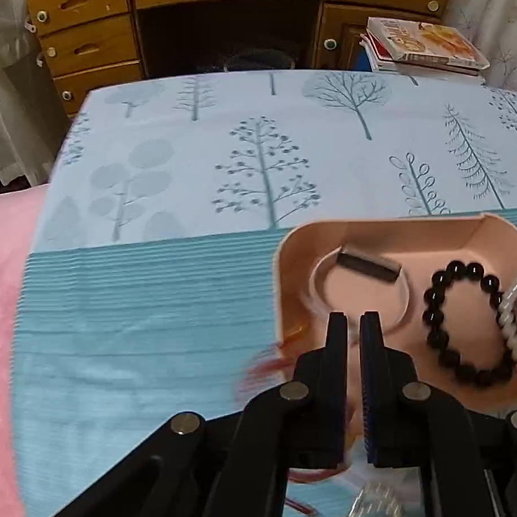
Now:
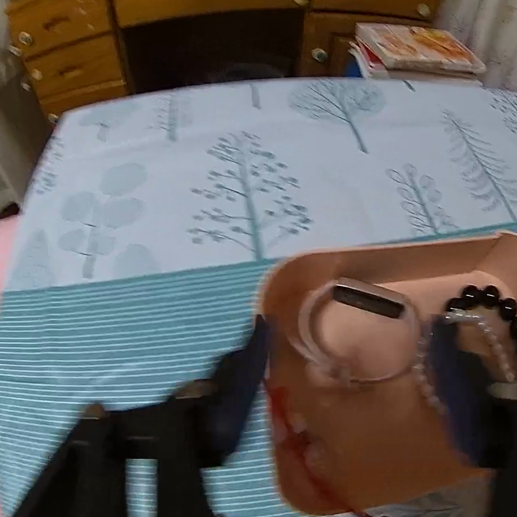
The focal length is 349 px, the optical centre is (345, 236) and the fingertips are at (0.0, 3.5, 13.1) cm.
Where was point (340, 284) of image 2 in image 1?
[344, 251]
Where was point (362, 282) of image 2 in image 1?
[363, 251]
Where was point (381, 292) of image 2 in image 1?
[379, 260]
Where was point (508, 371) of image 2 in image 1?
[489, 339]
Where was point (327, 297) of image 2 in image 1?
[333, 262]
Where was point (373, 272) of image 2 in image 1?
[373, 243]
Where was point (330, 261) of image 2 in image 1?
[336, 231]
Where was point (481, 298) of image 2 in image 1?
[465, 273]
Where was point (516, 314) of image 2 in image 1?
[496, 289]
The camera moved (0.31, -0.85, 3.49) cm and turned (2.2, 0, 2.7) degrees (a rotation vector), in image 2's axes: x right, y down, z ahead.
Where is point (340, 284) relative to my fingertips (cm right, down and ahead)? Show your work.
Same point in image 1: (344, 251)
Lens distortion: small
With the camera's turn undone = (344, 251) rotated by (-2.2, 0, -2.7) degrees = (345, 264)
Parallax in y = 264 - 284 = -20 px
Pixels from centre = 264 - 236 = 28 px
Depth = (focal length · move down - pixels from centre · move ahead) / parallax = (349 · (-0.85) - 28 · 3.49) / (-20) = (-296.65 - 97.72) / (-20) = -394.37 / (-20) = 19.7 cm
Right of the camera = (x - centre x) · depth / focal length = (340 - 345) · 19.7 / 349 = -0.3 cm
Down from the camera = (y - centre y) · depth / focal length = (284 - 236) · 19.7 / 349 = 2.7 cm
From the fingertips = (right, down, depth) - fingertips = (-0.3, 2.7, 19.7) - (0.0, 3.5, 13.1) = (-0.3, -0.8, 6.6) cm
If I closed now, would that point be between the fingertips? no
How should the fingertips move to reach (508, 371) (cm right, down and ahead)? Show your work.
Same point in image 1: (489, 339)
Lens distortion: too large to triangulate
Estimated depth ≈ 19.1 cm
Right of the camera ≈ 10.3 cm
Down from the camera ≈ 8.5 cm
From the fingertips = (right, down, depth) - fingertips = (10.3, 8.5, 19.1) - (0.0, 3.5, 13.1) = (10.3, 5.0, 6.0) cm
If I closed now, would that point be between the fingertips? no
